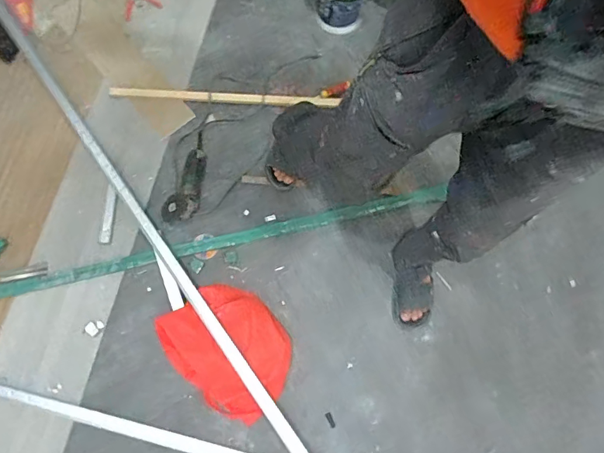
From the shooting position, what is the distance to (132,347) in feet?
4.34

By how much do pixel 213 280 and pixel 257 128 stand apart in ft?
1.85

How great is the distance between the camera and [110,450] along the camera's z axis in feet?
4.05

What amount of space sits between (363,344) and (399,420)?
0.24 meters

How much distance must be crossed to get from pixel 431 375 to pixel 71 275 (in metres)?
1.19

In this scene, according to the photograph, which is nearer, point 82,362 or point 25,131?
point 82,362

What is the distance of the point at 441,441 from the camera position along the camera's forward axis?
1.34 metres

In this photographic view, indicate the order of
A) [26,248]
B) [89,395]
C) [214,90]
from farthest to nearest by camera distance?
[214,90] > [26,248] > [89,395]

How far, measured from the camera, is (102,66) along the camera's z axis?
1.66 metres

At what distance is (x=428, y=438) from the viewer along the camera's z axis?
133.6 centimetres

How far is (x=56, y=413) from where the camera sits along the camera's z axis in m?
1.25

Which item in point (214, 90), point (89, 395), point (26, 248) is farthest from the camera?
point (214, 90)

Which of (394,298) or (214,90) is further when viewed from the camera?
(214,90)

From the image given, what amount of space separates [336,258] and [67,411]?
0.93 m

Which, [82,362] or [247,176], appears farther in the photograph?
[247,176]

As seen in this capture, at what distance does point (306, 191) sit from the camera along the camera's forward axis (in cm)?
149.1

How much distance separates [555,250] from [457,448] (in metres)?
0.71

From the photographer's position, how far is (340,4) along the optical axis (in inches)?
62.70

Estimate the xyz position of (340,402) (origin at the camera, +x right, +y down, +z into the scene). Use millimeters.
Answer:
(117, 536, 1336)

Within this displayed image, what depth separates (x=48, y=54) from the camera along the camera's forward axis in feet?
5.28

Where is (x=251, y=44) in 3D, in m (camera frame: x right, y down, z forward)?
(-0.196, -0.700, 1.673)

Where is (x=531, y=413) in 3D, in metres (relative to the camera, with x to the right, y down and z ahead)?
(0.721, 0.588, 1.412)

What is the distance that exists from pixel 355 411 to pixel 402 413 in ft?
0.47
